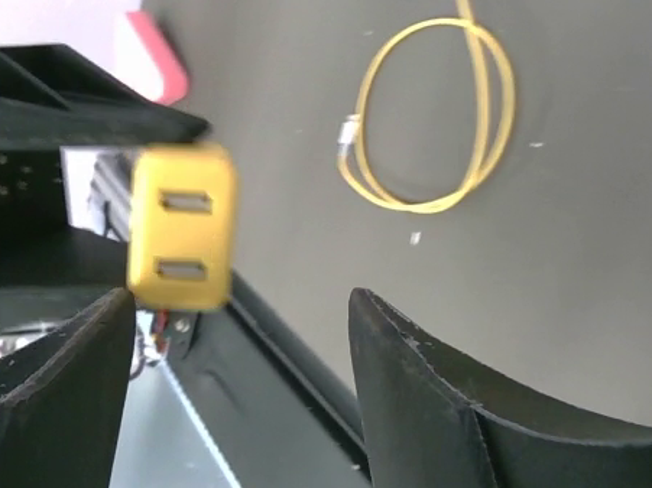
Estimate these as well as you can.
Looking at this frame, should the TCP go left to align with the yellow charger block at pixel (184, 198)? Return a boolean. True
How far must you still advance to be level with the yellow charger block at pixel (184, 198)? 1.5 cm.
